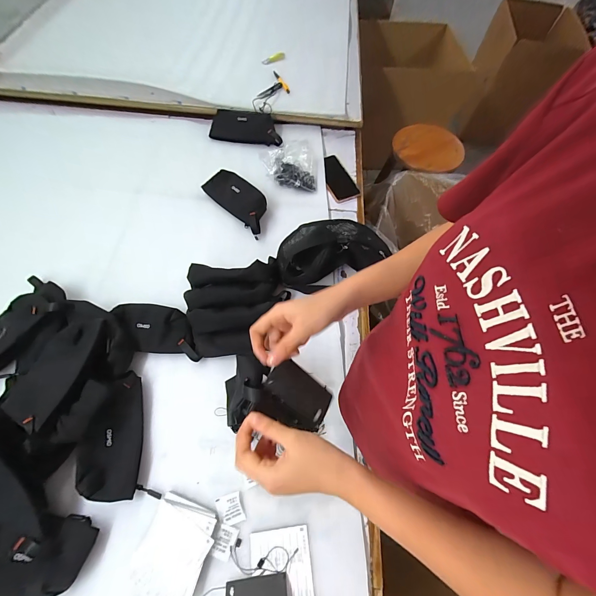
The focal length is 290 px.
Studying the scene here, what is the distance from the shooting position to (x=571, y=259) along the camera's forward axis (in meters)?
0.169

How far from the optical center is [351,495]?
0.284m

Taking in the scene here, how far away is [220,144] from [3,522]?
912 mm

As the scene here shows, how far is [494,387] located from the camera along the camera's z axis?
0.184m

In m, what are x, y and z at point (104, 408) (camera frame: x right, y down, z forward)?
(-0.339, 0.194, 0.510)

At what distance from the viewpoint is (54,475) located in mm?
480

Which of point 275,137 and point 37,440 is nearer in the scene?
point 37,440

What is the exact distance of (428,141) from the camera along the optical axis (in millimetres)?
1185

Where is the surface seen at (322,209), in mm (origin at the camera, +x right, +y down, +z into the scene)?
(67, -238, 782)

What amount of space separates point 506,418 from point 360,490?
17.2 cm

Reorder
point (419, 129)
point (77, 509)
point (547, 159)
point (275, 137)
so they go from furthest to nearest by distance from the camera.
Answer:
point (419, 129), point (275, 137), point (77, 509), point (547, 159)

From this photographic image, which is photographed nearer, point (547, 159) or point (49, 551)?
point (547, 159)

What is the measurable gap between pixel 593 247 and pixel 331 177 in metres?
0.732

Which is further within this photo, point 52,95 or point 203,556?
point 52,95

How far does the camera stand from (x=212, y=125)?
0.859 m

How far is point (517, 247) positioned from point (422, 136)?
1238mm

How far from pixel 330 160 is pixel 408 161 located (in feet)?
1.588

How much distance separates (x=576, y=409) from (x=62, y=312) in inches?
27.82

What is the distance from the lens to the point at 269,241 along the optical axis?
0.717 m

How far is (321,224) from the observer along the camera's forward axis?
695mm

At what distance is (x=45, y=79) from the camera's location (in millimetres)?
852

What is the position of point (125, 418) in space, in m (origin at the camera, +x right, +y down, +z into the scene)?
(-0.311, 0.218, 0.524)

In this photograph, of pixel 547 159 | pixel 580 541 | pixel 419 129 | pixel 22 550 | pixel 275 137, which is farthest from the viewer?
pixel 419 129
